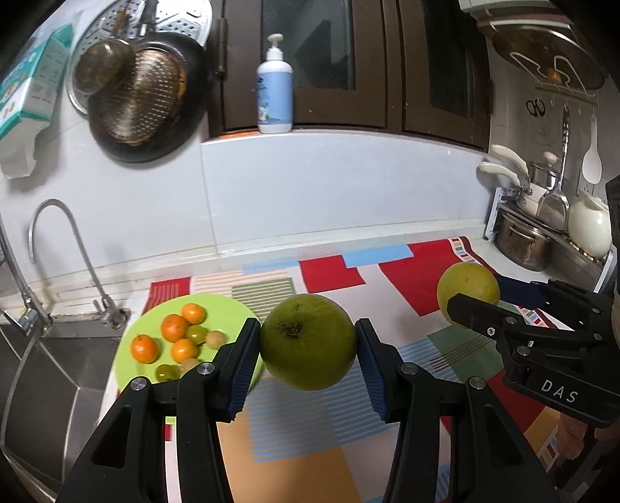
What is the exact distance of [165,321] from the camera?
0.917 feet

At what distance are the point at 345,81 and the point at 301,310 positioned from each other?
48.2 cm

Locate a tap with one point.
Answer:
(81, 247)

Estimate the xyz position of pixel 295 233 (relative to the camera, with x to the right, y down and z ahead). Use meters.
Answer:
(-0.023, -0.055, 0.447)

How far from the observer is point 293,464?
0.543 feet

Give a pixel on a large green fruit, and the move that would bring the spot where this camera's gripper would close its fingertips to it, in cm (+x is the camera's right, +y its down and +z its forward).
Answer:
(307, 342), offset (0.0, -0.1, -3.3)

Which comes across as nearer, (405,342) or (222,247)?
(405,342)

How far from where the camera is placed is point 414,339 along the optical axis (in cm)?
29.8

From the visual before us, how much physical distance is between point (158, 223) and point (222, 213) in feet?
0.404

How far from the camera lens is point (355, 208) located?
45.1 centimetres

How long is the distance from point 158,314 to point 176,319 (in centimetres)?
6.3

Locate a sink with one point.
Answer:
(50, 372)

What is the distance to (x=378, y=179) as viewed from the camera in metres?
0.429

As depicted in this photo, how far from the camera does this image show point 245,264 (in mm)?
434

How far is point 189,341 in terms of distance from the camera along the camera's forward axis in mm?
262

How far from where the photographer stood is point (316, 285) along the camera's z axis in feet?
1.336

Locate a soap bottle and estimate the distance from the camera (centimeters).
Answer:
(274, 87), 30.4 centimeters

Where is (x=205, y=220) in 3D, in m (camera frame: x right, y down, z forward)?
(-0.178, -0.075, 0.389)

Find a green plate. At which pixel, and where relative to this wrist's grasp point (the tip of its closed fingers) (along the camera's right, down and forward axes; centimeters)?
(224,309), offset (-12.3, 3.4, 20.6)

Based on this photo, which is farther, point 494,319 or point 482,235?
point 482,235

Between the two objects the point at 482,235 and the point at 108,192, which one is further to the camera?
the point at 482,235

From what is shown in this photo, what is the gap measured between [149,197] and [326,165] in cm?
31.7
